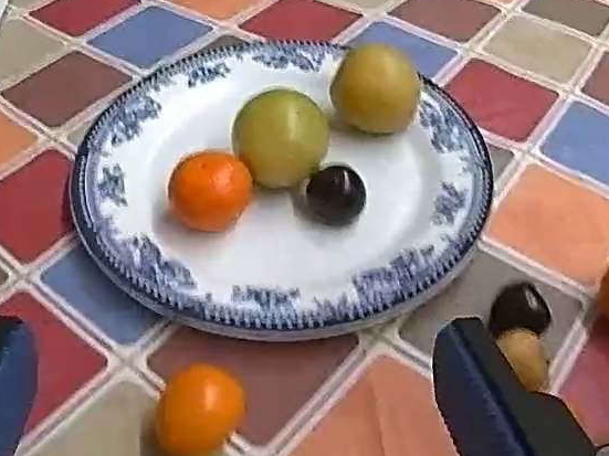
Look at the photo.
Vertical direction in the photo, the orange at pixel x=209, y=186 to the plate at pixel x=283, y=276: down.
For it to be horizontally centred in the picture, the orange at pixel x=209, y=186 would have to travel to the right.
